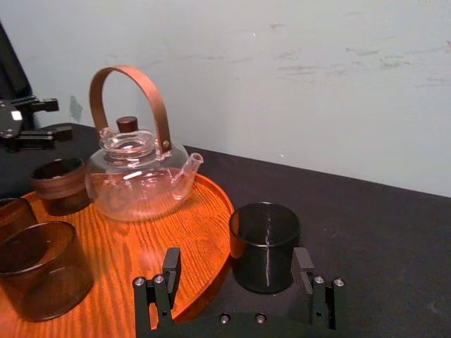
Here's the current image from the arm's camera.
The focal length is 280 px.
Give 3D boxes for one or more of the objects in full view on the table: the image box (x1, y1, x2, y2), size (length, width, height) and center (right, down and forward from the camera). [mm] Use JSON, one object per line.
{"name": "black glass cup", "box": [229, 202, 300, 294], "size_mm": [63, 62, 57], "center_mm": [36, 74, 262]}

